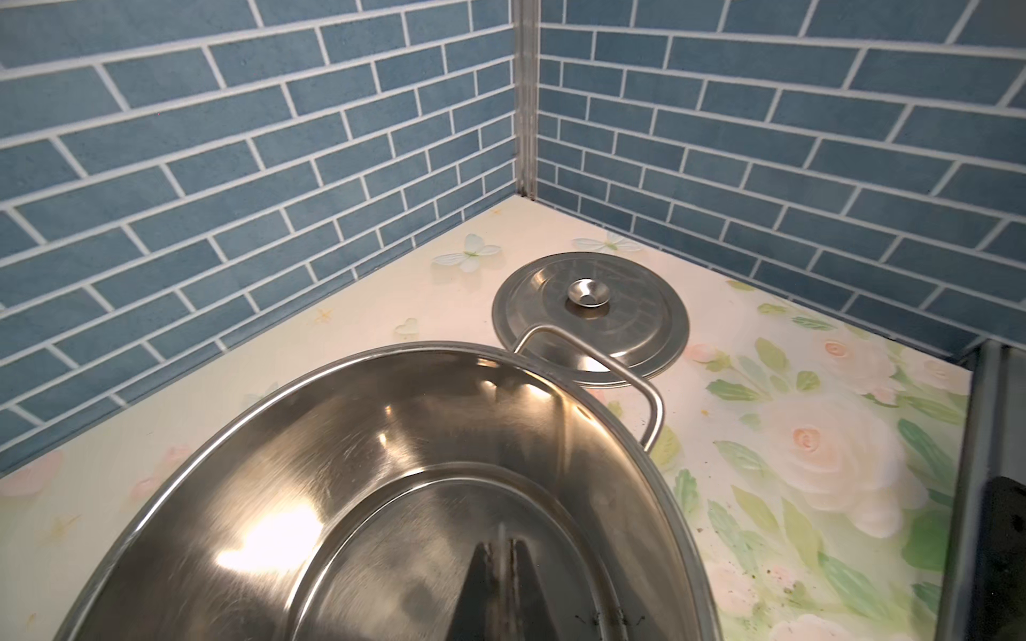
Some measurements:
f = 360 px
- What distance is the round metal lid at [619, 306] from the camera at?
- 49.1 centimeters
